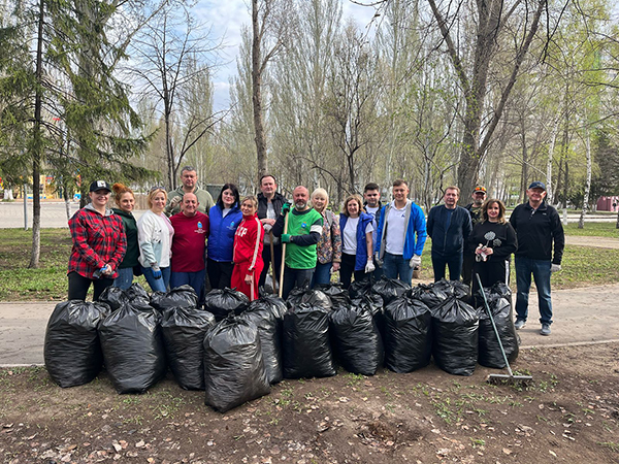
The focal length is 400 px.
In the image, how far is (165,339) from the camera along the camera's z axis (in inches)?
129

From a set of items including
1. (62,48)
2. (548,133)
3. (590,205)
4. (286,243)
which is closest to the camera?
(286,243)

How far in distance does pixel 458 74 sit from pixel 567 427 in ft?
21.8

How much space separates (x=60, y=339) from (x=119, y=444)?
3.88ft

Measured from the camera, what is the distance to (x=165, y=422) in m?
2.80

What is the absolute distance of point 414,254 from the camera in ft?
15.9

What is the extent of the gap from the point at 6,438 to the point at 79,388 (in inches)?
26.2

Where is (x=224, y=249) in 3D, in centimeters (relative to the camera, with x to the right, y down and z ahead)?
(-97, 19, 456)

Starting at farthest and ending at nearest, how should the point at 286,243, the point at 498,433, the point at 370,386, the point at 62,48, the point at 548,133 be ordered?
the point at 548,133, the point at 62,48, the point at 286,243, the point at 370,386, the point at 498,433

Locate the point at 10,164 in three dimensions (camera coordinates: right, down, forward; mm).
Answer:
(-5626, -1273, 7535)

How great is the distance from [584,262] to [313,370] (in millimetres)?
10008

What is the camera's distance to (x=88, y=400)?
10.1 feet

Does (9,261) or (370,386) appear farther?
(9,261)

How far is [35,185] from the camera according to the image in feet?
27.0

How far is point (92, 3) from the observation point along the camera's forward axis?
30.3 ft

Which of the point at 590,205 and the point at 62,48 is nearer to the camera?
the point at 62,48

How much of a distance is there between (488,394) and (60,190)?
911 cm

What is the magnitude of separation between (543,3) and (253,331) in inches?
135

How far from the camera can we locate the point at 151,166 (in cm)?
3531

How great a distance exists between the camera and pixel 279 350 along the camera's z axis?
3467 mm

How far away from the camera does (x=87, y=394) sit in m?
3.17

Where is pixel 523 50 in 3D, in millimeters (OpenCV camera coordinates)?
(2912, -2477, 5441)
